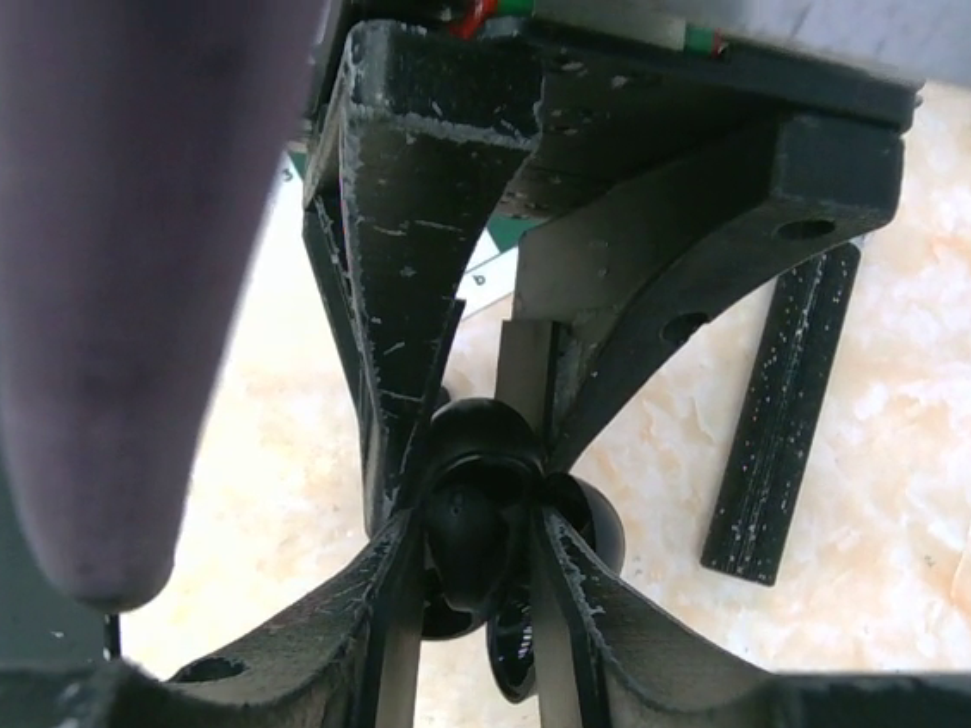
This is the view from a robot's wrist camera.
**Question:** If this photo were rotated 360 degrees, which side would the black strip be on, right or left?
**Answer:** right

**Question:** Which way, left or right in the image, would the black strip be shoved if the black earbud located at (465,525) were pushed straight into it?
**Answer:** right

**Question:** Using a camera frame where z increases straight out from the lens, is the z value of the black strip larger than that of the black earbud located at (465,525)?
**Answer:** yes

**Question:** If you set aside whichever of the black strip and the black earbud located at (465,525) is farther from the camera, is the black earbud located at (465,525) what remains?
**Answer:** yes

